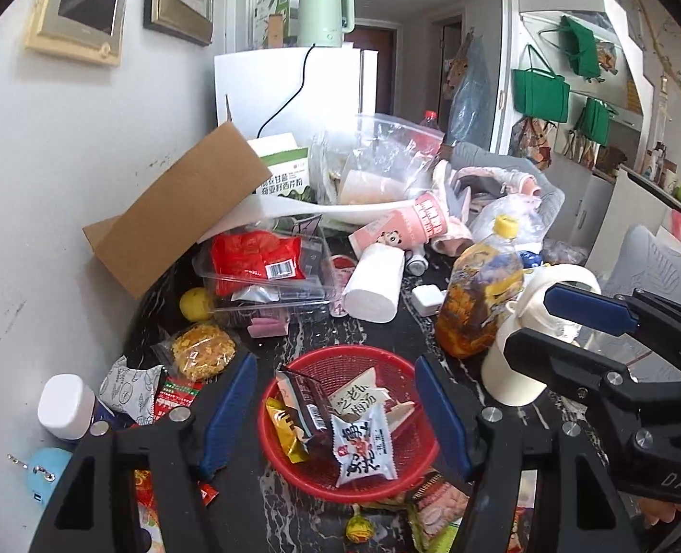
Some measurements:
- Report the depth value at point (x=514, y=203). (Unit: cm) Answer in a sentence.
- I'd say 51.2 centimetres.
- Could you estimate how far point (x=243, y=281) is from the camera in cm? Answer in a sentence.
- It's about 37.2 centimetres away.
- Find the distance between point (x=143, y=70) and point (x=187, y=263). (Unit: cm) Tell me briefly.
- Roughly 43.8 centimetres.
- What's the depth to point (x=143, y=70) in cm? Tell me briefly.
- Somewhere near 38.9 centimetres.
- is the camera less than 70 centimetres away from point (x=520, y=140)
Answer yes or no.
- No
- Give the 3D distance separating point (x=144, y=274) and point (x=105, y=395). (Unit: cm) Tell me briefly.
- Close to 16.8 centimetres.
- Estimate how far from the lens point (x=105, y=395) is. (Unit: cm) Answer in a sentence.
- The depth is 26.0 centimetres.
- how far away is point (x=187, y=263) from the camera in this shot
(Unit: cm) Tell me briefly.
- Looks like 54.6 centimetres.
